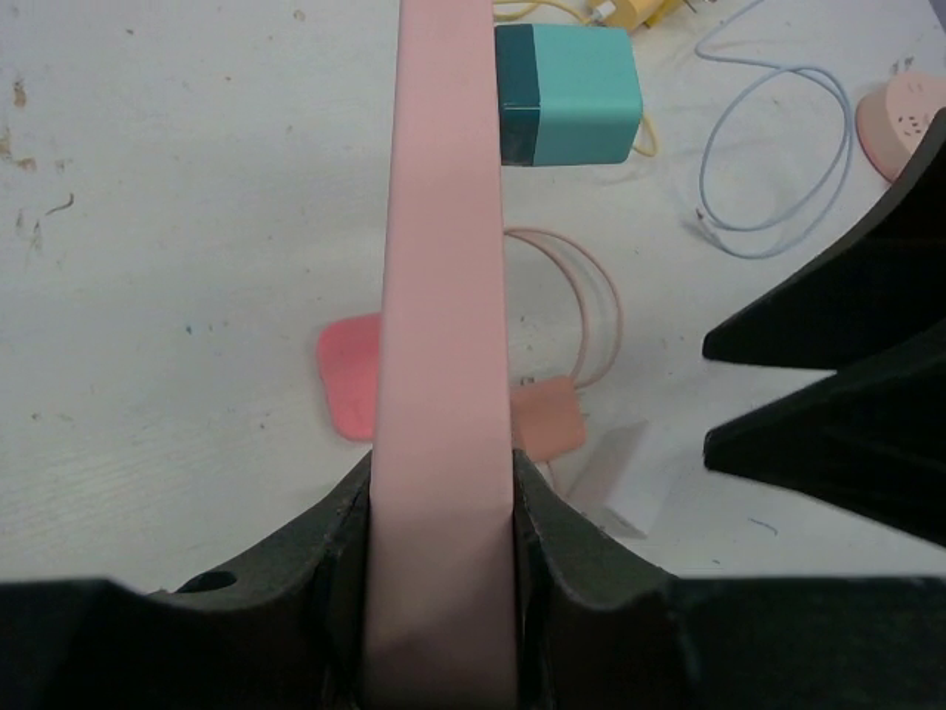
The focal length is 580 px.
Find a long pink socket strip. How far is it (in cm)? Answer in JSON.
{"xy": [441, 573], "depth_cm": 10.0}
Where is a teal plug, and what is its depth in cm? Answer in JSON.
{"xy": [566, 77], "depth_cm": 17.2}
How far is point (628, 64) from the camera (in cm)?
17.6
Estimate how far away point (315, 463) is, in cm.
30.1
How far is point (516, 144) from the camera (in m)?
0.178
